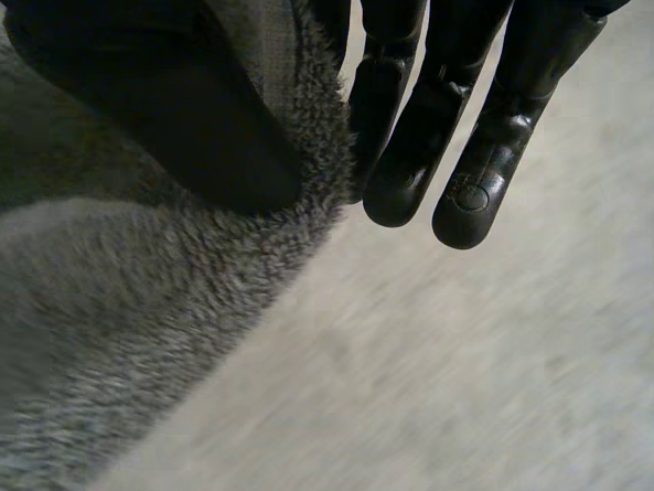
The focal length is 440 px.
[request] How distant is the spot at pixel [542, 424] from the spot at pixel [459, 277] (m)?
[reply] 0.220 meters
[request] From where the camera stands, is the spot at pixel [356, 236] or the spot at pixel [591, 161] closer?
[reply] the spot at pixel [356, 236]
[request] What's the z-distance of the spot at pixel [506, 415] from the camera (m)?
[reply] 0.574 meters
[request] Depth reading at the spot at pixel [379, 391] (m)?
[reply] 0.553 meters
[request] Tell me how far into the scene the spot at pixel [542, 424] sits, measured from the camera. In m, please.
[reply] 0.579 meters
